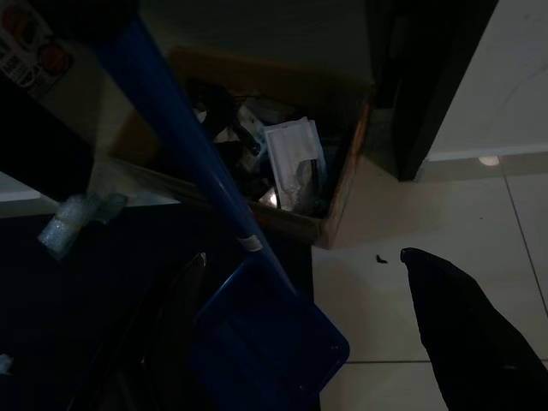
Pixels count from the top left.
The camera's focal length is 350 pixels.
Q: Let me know how far beyond point column 522, row 39 point column 306, row 179 sits along the viewing direction. (Unit: m) Tell me briefly.
A: Around 0.226 m deeper.
Q: Let me know how far beyond point column 191, row 137 point column 522, row 291 sits along the viewing direction. (Unit: m) Tell me briefly.
A: Around 0.492 m deeper.
Q: Let me know how far beyond point column 473, row 45 point column 279, row 363 sits along the viewing direction. (Unit: m) Tell me briefly.
A: Around 0.202 m deeper.
Q: Camera-to-point column 508, row 216 range, in m? Tell me briefly.
A: 0.686 m or so.
Q: Using depth, how far is point column 522, row 39 from point column 522, row 291, in m? Tell me briefly.
A: Best guess: 0.453 m.
Q: How far off is point column 306, row 179 from point column 191, row 137, in m? Tell me briefly.
A: I'd say 0.517 m.
